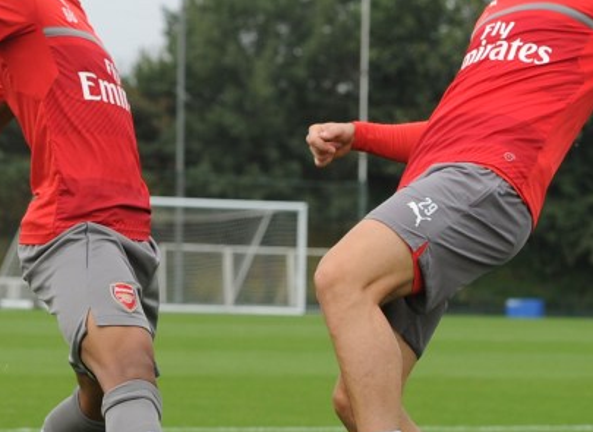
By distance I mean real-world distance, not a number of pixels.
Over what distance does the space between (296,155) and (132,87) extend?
6.94m

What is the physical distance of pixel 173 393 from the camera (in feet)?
44.9

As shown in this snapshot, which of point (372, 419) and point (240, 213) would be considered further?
point (240, 213)

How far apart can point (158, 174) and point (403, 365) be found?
3486cm

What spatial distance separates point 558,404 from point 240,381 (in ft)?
10.1

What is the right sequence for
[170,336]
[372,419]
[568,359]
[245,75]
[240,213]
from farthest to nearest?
[245,75] → [240,213] → [170,336] → [568,359] → [372,419]

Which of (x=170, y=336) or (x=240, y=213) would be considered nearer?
(x=170, y=336)

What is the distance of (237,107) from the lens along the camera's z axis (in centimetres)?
4604

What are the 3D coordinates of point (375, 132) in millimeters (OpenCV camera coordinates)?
(240, -253, 5603)

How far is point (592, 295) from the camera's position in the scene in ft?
160

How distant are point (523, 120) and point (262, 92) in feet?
135

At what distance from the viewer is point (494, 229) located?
496cm

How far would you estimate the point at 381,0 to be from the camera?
50712 millimetres

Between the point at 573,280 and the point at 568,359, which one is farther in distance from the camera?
the point at 573,280

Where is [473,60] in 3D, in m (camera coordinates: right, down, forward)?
(0.51, -0.44, 5.28)

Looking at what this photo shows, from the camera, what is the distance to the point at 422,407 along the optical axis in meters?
12.8

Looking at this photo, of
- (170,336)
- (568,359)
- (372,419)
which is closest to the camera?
(372,419)

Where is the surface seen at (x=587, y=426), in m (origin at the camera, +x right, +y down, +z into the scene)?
(1.80, 1.30, 11.41)

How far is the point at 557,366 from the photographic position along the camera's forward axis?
18.7m

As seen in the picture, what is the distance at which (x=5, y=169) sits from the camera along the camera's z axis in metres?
36.9

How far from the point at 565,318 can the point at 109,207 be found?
38.3 meters

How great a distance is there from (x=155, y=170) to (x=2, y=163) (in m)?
5.11

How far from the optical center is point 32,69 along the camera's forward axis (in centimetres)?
516
